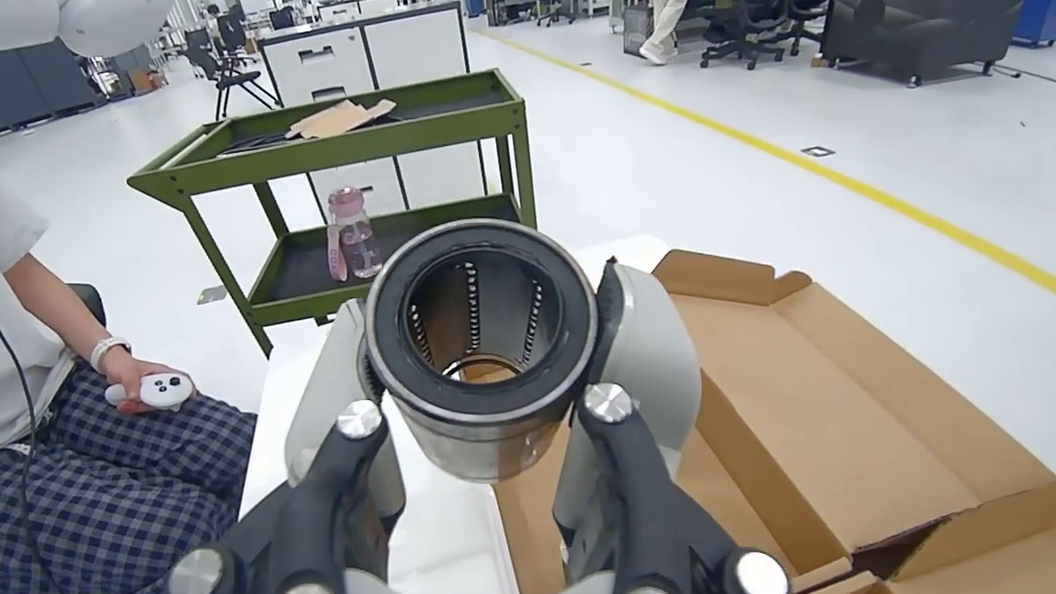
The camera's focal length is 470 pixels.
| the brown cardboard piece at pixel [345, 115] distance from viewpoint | 0.99 m |
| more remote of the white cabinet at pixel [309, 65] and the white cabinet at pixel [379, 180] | The white cabinet at pixel [379, 180] |
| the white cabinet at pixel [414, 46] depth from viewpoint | 1.61 m |
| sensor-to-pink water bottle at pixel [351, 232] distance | 1.07 m |
